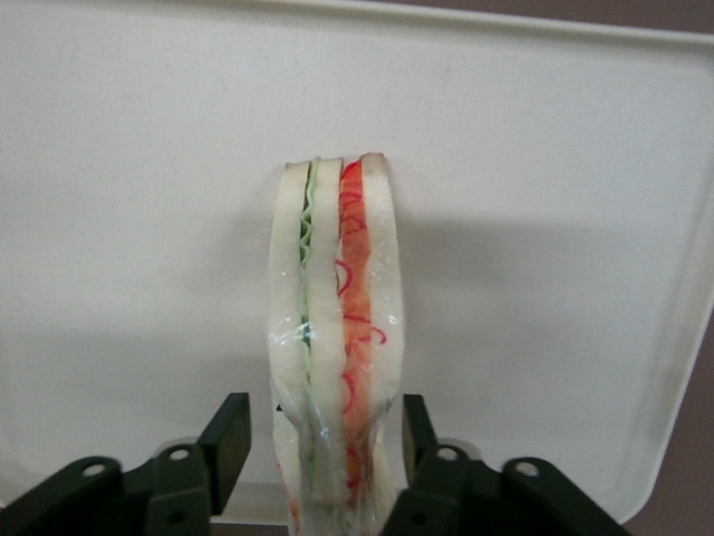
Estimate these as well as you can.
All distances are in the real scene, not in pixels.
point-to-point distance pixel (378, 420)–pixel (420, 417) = 1.5 centimeters
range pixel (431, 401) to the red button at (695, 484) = not in view
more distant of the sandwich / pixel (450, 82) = pixel (450, 82)
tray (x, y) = (135, 169)
